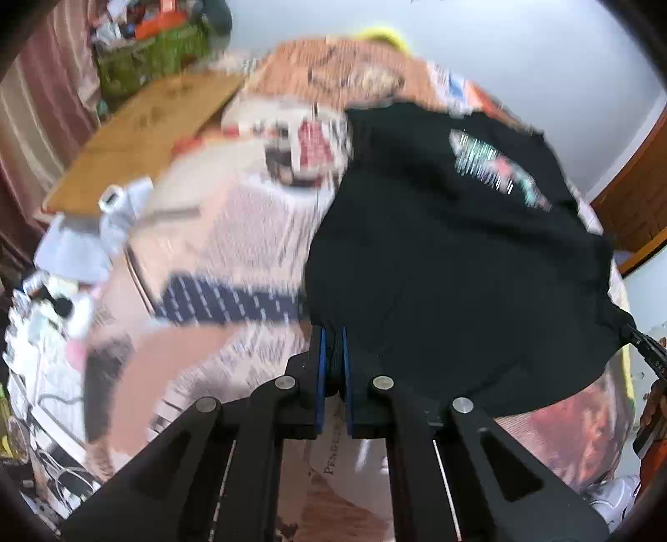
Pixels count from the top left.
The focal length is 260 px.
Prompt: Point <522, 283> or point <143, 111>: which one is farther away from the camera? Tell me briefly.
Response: The more distant is point <143, 111>.

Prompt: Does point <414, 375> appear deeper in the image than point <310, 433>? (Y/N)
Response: Y.

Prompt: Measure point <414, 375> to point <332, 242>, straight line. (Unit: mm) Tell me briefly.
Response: Just about 105 millimetres.

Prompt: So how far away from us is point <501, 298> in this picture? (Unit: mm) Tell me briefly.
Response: It's roughly 171 millimetres from the lens.

